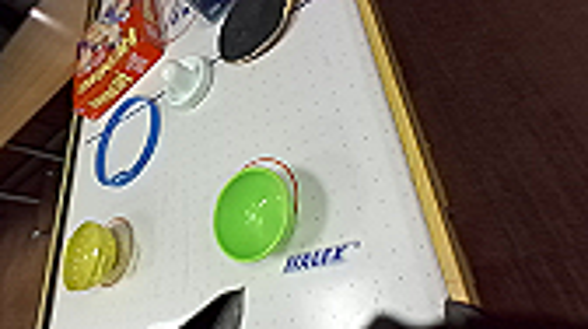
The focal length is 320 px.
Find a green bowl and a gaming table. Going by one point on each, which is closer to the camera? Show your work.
Green bowl: at (253, 211), depth: about 41.0 cm
Gaming table: at (351, 159), depth: about 36.5 cm
Compare the depths: 36.5 < 41.0
Closer: gaming table
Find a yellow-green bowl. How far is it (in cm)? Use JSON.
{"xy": [89, 253], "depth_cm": 55.1}
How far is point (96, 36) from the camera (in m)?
0.811
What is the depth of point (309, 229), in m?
0.369
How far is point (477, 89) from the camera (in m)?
1.033
